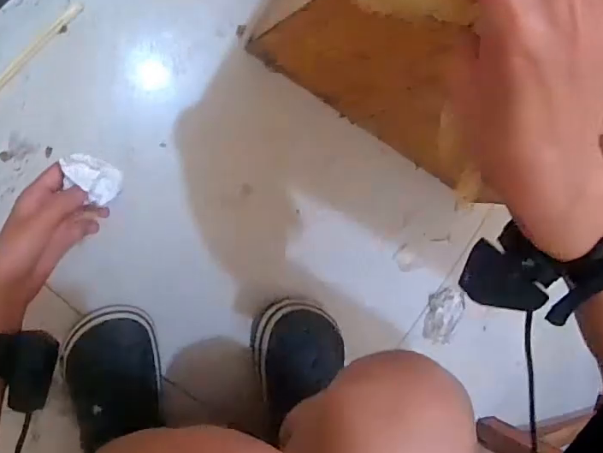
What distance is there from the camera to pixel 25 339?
383 mm

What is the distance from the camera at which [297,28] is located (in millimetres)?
471

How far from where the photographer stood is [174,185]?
0.60 metres

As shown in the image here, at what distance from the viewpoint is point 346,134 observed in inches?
27.14

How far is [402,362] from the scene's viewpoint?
0.30 meters

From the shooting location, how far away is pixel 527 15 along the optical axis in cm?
18.3

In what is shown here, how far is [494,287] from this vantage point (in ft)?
0.94

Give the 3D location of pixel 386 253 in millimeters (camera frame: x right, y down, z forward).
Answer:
(118, 39, 728)

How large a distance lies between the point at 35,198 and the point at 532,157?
0.37 meters

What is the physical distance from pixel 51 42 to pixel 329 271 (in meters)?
0.45

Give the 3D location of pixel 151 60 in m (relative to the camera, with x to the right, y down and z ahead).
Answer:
(-0.174, -0.189, 0.571)

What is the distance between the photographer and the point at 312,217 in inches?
26.63

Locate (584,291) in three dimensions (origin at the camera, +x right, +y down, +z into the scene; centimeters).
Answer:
(15.4, 4.3, 25.9)

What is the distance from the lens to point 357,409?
274 mm

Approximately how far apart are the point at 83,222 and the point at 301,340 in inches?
11.63
